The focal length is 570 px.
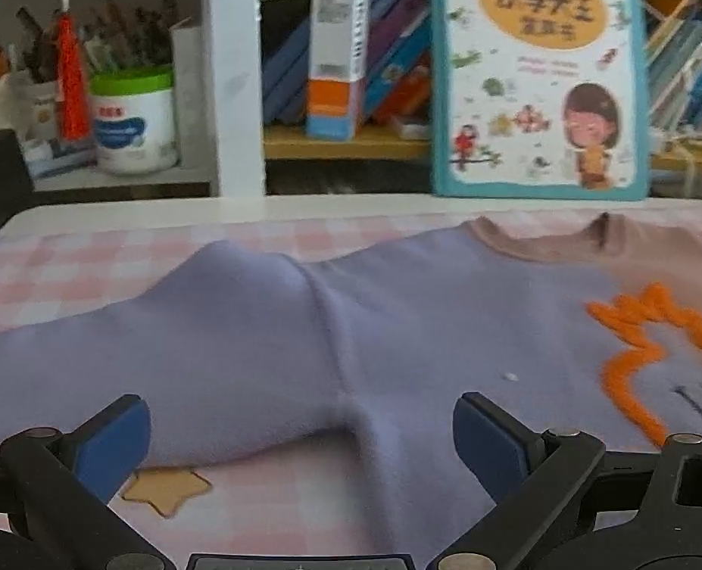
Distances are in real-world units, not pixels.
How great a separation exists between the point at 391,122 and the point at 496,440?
476 millimetres

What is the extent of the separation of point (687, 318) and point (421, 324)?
180 mm

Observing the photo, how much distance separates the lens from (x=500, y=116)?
1.631 ft

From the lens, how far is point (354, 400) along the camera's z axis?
22.8 centimetres

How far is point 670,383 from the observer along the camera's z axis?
0.26 meters

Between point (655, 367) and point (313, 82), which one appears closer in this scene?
point (655, 367)

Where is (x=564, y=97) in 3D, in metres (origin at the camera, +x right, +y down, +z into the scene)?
(0.211, -0.180, 0.503)

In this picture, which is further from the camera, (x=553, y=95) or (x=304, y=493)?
(x=553, y=95)

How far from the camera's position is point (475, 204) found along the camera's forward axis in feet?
1.62

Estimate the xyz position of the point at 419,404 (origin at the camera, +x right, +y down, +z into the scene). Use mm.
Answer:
(29, 51, 238)

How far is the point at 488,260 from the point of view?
0.37m

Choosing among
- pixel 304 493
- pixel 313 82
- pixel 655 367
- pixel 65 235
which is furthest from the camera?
pixel 313 82

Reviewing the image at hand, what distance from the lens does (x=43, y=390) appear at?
23.9cm

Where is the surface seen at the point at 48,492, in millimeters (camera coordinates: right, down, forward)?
(-43, 31, 70)

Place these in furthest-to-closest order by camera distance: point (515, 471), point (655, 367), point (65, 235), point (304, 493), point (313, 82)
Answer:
point (313, 82), point (65, 235), point (655, 367), point (304, 493), point (515, 471)

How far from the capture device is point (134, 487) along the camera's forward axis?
0.20 metres

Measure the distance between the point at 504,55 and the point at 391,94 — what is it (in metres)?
0.12

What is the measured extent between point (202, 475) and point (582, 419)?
0.545ft

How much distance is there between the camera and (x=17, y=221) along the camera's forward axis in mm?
429

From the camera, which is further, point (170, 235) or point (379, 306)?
point (170, 235)

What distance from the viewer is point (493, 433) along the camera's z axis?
114 millimetres

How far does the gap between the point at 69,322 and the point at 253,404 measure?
5.10 inches

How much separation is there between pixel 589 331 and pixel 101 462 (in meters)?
0.28
